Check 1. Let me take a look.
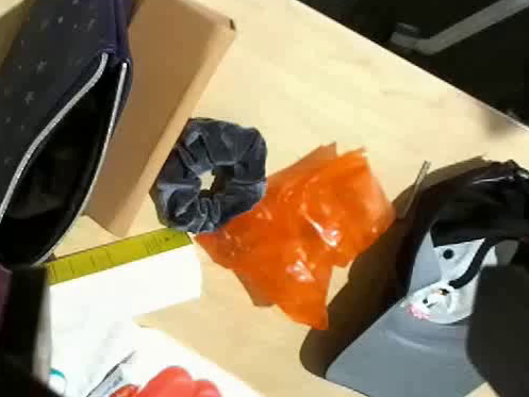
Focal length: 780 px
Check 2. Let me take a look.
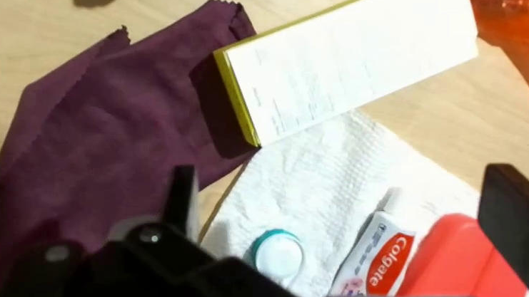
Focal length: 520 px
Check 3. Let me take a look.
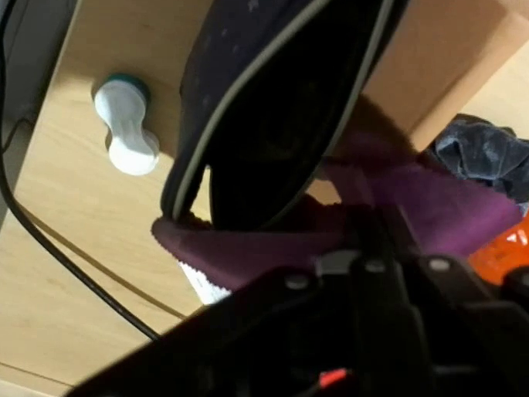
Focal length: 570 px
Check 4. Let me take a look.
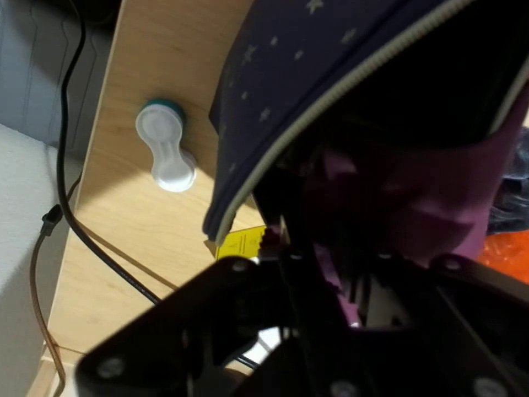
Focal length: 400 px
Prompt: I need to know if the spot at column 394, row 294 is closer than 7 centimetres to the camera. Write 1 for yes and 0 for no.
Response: 0

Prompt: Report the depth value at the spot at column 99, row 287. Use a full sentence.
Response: The spot at column 99, row 287 lies at roughly 39.0 centimetres from the camera.

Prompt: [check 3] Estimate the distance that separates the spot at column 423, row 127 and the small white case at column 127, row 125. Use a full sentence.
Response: Taking depth into account, the spot at column 423, row 127 and the small white case at column 127, row 125 are 17.2 centimetres apart.

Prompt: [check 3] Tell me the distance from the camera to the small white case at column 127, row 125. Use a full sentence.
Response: The small white case at column 127, row 125 sits 33.7 centimetres from the camera.

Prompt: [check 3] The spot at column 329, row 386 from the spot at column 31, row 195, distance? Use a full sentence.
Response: The actual distance between the spot at column 329, row 386 and the spot at column 31, row 195 is close to 35.6 centimetres.

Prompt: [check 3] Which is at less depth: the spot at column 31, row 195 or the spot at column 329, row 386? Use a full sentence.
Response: The spot at column 31, row 195 and the spot at column 329, row 386 differ in depth, and the closer of them is the spot at column 329, row 386.

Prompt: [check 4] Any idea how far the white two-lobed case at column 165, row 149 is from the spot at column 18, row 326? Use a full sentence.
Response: Going straight from the white two-lobed case at column 165, row 149 to the spot at column 18, row 326 covers 63.9 centimetres.

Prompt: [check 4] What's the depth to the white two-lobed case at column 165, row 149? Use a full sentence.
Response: The range from the camera to the white two-lobed case at column 165, row 149 is 25.8 centimetres.

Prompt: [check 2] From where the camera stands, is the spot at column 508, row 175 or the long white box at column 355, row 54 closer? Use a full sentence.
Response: The nearer to the camera, of the spot at column 508, row 175 and the long white box at column 355, row 54, is the spot at column 508, row 175.

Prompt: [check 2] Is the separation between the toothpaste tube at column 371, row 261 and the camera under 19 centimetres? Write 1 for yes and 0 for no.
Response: 0

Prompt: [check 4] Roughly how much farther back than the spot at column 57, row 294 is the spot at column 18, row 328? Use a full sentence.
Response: The difference in camera distance, the spot at column 18, row 328 minus the spot at column 57, row 294, is 30.0 centimetres.

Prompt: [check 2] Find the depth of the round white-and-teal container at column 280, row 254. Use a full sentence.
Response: The round white-and-teal container at column 280, row 254 lies at roughly 30.4 centimetres from the camera.

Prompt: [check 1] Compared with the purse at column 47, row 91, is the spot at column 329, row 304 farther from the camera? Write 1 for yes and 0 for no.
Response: 1

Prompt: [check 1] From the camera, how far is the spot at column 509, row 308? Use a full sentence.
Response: Along the camera's viewing axis, the spot at column 509, row 308 is 15.6 centimetres out.

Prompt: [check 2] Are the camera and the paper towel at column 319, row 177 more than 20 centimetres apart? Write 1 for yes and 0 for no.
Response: 1

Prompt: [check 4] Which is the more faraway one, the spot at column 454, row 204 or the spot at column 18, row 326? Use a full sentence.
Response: Of the pair the spot at column 454, row 204 and the spot at column 18, row 326, the one farther out is the spot at column 18, row 326.

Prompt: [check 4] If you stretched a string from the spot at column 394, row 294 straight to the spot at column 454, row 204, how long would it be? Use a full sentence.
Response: Measured in 3D, the distance from the spot at column 394, row 294 to the spot at column 454, row 204 is 4.8 centimetres.

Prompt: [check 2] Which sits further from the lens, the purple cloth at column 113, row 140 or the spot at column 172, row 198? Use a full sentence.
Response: Of the spot at column 172, row 198 and the purple cloth at column 113, row 140, the one with the larger depth is the purple cloth at column 113, row 140.

